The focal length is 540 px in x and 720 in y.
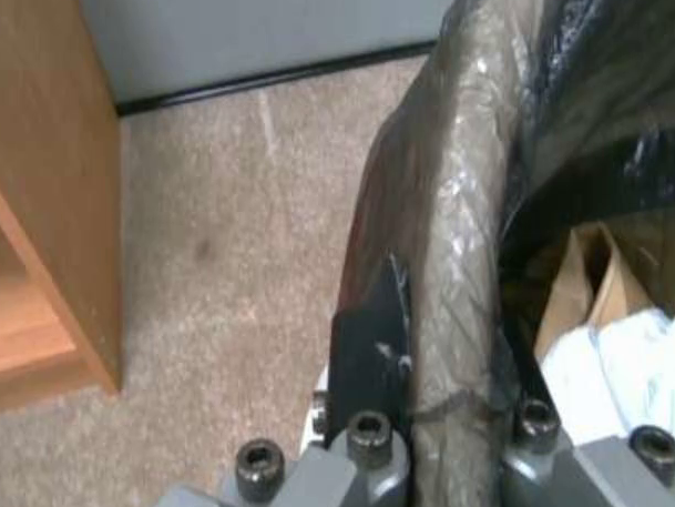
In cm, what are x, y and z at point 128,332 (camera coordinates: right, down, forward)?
(-22.0, 6.3, 57.1)

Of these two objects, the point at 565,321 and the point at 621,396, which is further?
the point at 565,321

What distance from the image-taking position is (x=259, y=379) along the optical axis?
0.54 metres

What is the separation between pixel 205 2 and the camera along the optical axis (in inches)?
26.40

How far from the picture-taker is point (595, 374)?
0.25 meters

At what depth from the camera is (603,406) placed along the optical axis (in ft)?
0.80

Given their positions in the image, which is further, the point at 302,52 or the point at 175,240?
the point at 302,52

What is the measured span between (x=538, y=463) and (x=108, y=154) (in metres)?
0.64

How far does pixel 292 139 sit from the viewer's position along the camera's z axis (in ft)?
2.30

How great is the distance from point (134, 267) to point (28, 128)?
19.9 centimetres

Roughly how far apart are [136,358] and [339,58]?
1.315 feet

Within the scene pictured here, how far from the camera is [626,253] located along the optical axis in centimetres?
27.2

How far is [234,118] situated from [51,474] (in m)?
0.39

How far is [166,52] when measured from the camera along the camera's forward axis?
0.70m

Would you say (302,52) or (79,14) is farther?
(302,52)

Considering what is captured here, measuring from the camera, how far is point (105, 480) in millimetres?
494

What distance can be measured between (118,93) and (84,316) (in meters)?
0.31

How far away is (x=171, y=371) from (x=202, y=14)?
13.15 inches

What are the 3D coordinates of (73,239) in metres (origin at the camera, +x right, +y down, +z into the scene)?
(-0.236, -0.009, 0.489)

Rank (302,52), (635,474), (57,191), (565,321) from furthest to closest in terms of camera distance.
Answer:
(302,52), (57,191), (565,321), (635,474)

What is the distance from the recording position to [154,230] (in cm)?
63.8

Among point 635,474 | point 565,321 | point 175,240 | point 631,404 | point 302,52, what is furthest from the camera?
point 302,52

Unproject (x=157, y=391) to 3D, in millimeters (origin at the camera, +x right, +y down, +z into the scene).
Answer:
(-178, 103, 537)
